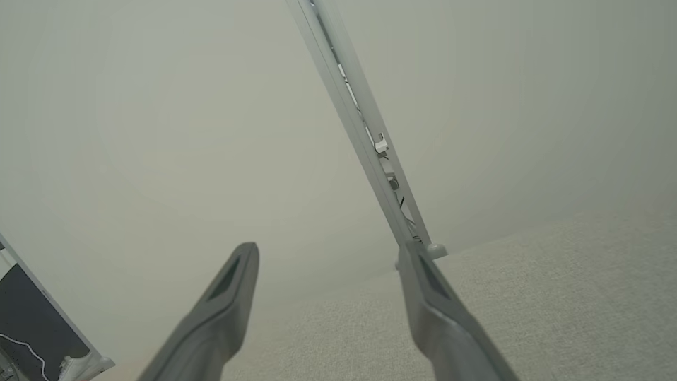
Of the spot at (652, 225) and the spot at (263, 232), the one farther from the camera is the spot at (263, 232).
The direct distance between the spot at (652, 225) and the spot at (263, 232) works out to 64 cm.
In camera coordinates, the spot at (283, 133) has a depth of 70 cm.
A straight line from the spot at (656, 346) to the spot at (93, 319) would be 118 cm long.
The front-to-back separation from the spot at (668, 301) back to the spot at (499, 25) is 36 cm.
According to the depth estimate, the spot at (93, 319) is 93 cm from the camera.
